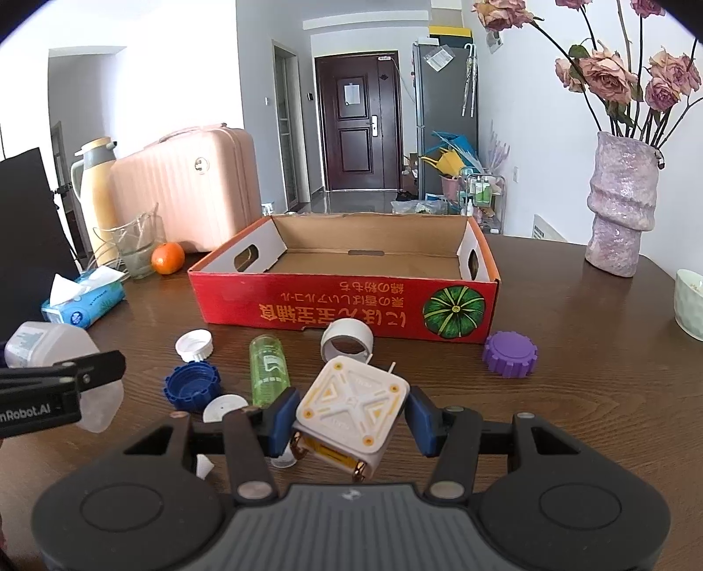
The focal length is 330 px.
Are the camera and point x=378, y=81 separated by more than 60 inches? Yes.
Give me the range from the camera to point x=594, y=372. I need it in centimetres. Its depth is about 25.8 centimetres.
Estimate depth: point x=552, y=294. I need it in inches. Approximately 15.3 inches.
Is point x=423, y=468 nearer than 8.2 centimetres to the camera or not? No.
